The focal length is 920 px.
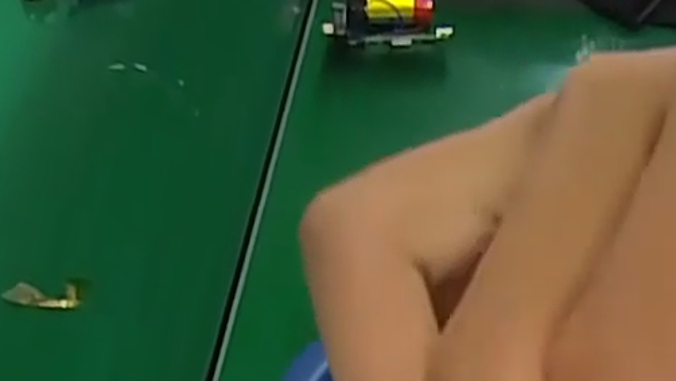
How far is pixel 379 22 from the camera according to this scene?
0.410 meters

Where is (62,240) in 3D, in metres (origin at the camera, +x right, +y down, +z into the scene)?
(-0.105, 0.019, 0.354)

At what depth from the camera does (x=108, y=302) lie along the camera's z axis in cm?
33.9

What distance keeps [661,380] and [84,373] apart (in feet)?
0.848

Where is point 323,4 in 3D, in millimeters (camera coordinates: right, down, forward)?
(-7, -88, 435)

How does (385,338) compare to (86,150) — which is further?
(86,150)

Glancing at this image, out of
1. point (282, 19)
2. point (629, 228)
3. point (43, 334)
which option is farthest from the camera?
point (282, 19)

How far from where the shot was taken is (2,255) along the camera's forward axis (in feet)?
1.155

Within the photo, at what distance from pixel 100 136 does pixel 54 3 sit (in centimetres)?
10.1

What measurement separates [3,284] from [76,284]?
0.087 ft

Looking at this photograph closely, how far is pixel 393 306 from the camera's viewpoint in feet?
0.414

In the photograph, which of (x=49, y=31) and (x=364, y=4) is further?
(x=49, y=31)

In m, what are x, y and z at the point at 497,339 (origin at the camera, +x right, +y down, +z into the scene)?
(0.020, 0.018, 0.112)

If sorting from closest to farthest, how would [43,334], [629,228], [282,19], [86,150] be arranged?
[629,228], [43,334], [86,150], [282,19]

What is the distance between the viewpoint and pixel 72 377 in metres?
0.321

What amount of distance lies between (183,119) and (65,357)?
0.380ft

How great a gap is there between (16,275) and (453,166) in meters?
0.253

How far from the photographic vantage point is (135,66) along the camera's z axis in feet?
1.368

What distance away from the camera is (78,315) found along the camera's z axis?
13.19 inches

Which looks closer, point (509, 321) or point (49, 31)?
point (509, 321)

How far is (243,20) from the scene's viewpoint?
1.431 feet

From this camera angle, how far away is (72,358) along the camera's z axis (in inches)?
12.80
